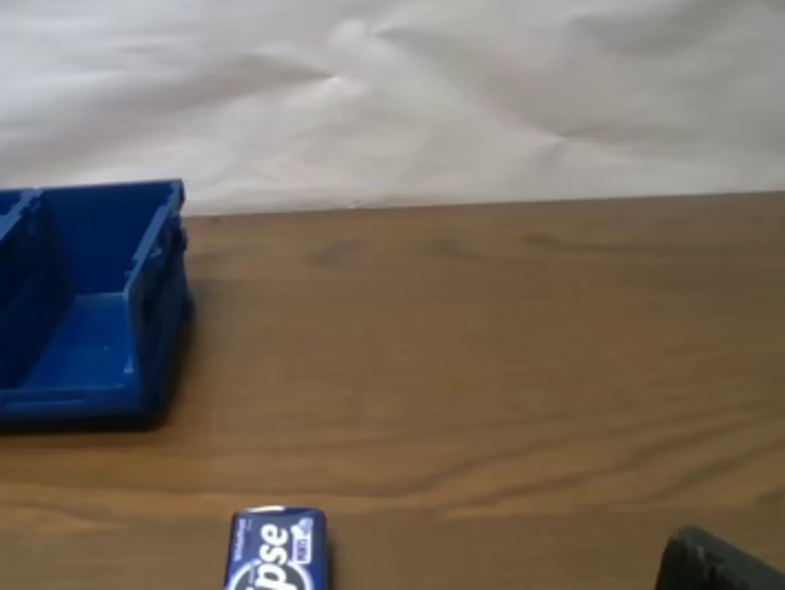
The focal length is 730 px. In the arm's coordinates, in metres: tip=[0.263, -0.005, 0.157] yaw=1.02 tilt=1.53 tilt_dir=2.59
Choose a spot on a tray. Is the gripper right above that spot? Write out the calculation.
Tray: pixel (69, 351)
Where the gripper would land: below the image
Offset right in the image: about -0.169 m
Offset up in the image: about 0.294 m
Image right, in the arm's axes = (cos(yaw), sin(yaw)) = (cos(1.02), sin(1.02)) = (0.523, 0.852)
Image up, in the arm's axes = (-sin(yaw), cos(yaw)) = (-0.852, 0.523)
Move = offset right * image right + offset up * image up = -0.169 * (0.523, 0.852) + 0.294 * (-0.852, 0.523) = (-0.339, 0.010) m
Target = tip + move = (0.263, -0.005) + (-0.339, 0.010) = (-0.076, 0.005) m
Length of the move = sqrt((-0.339)^2 + 0.010^2) = 0.339 m
Lined up (within 0.02 m)? 0.339 >= 0.02, so no
